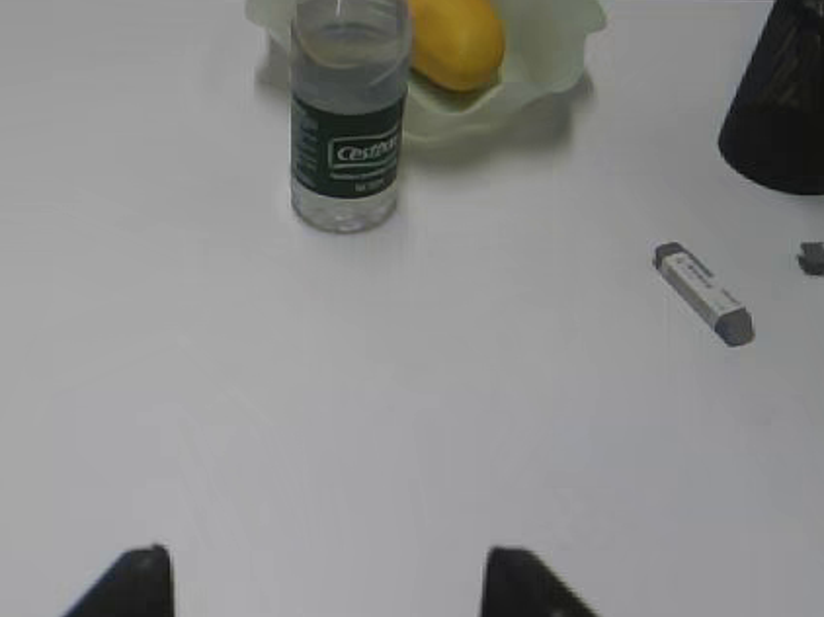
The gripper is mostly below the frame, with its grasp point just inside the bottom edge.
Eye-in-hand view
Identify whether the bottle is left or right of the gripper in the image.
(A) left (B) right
B

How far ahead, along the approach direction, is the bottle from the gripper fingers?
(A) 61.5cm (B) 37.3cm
B

